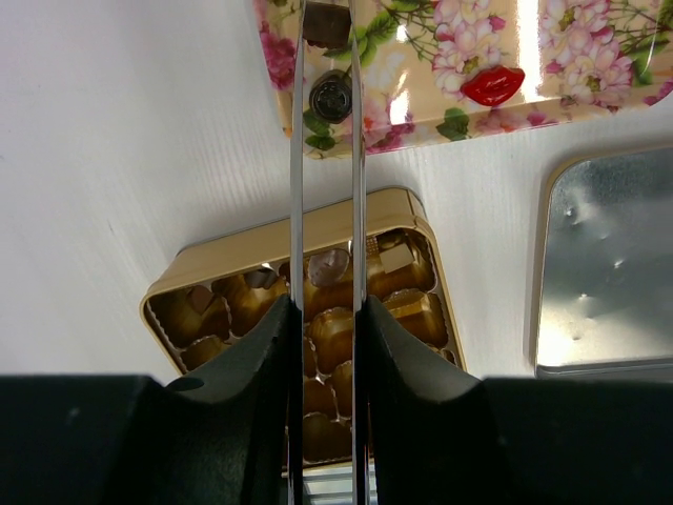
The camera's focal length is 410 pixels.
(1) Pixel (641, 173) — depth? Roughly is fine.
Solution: roughly 248 mm
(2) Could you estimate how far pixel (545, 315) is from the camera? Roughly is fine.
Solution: roughly 302 mm
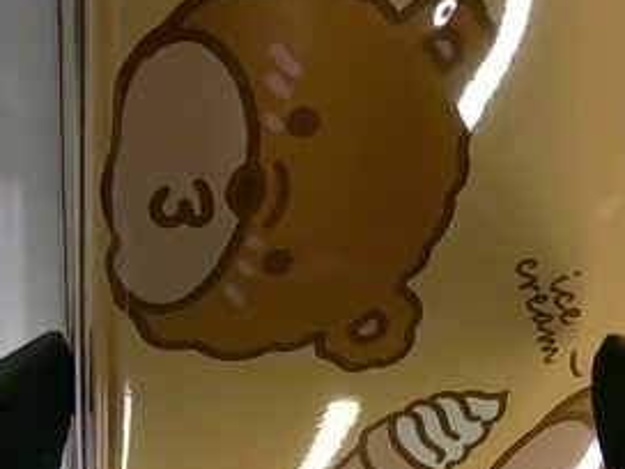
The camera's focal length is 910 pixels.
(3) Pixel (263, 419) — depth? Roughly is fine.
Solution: roughly 141 mm
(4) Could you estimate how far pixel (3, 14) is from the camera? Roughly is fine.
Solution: roughly 157 mm
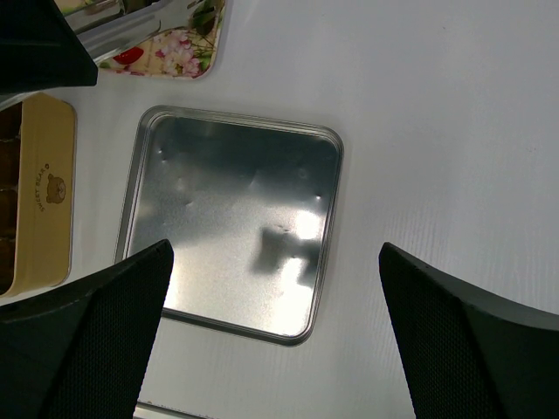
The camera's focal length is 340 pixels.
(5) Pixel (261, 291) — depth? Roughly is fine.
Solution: roughly 297 mm
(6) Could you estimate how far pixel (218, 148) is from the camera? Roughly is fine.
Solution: roughly 307 mm
